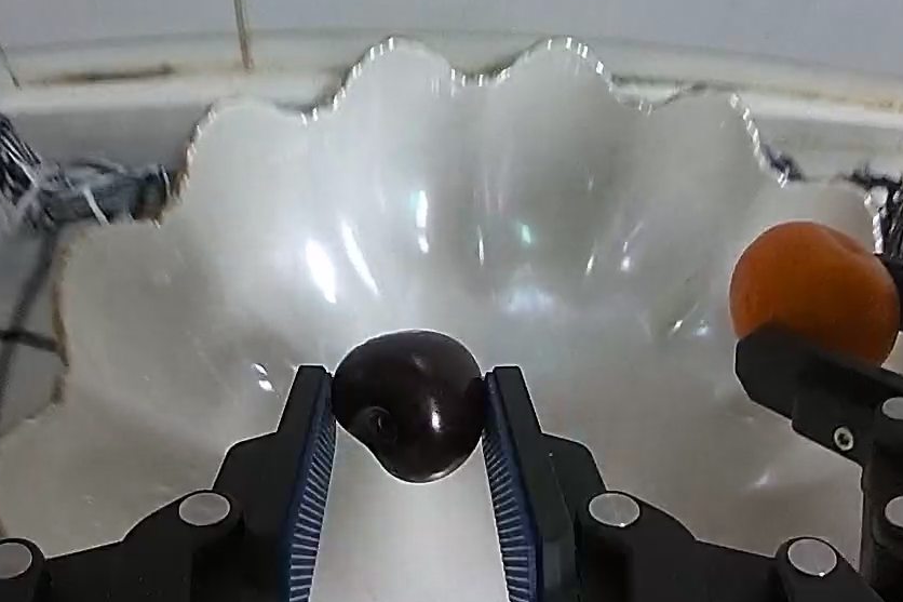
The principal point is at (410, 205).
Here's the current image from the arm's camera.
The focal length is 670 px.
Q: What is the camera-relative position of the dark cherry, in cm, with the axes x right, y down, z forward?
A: (0.1, 3.1, 11.3)
